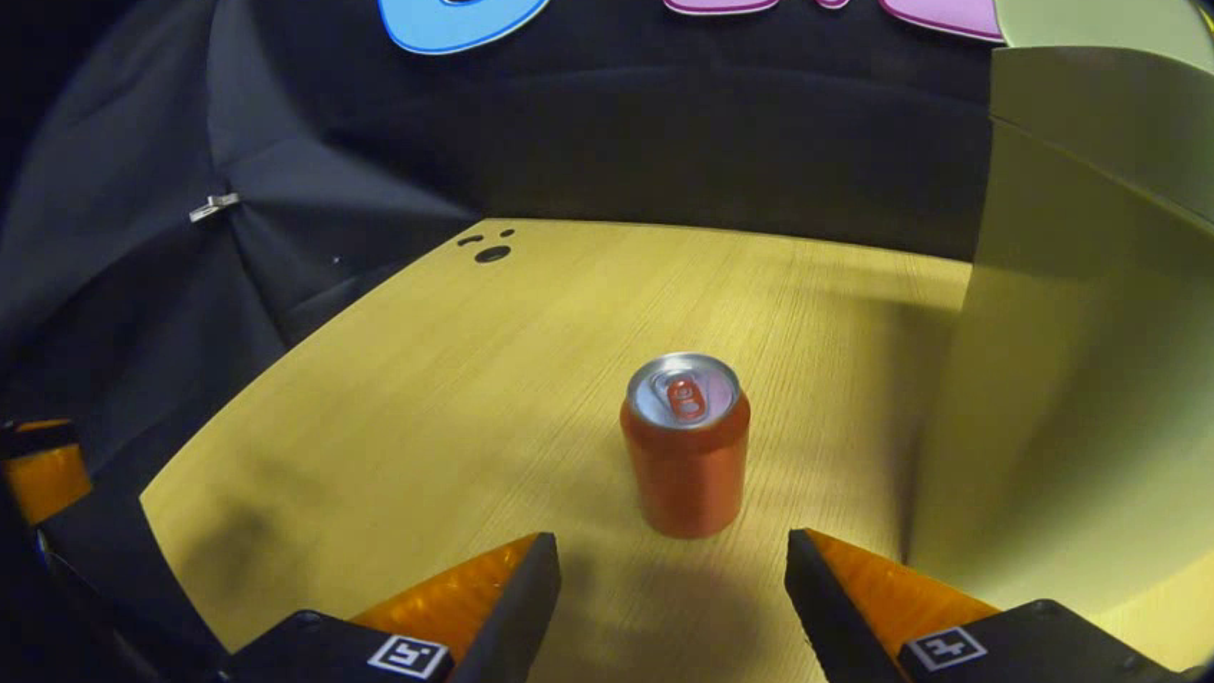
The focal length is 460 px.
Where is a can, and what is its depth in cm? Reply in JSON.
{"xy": [686, 411], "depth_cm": 20.6}
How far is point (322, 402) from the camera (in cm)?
39.5
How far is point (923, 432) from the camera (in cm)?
30.2
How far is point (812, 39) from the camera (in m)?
0.329
